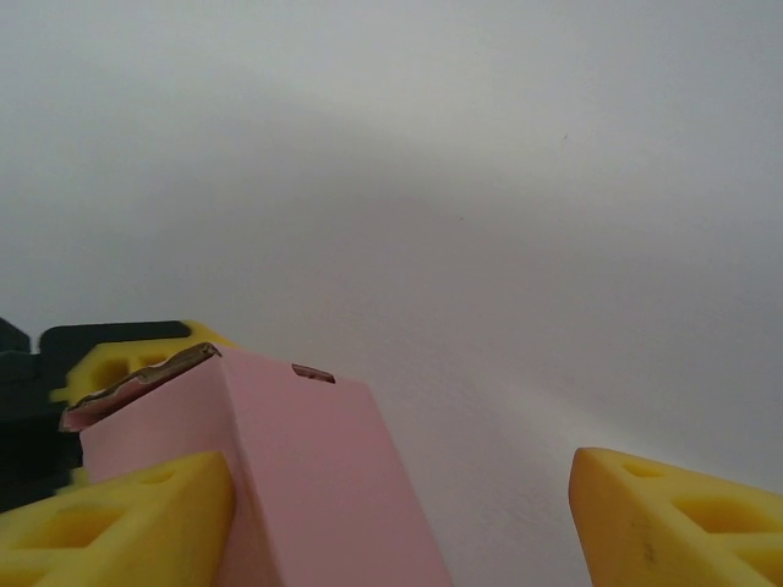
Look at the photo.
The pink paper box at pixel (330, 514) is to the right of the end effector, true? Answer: nope
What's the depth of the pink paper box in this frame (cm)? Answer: 10.4 cm
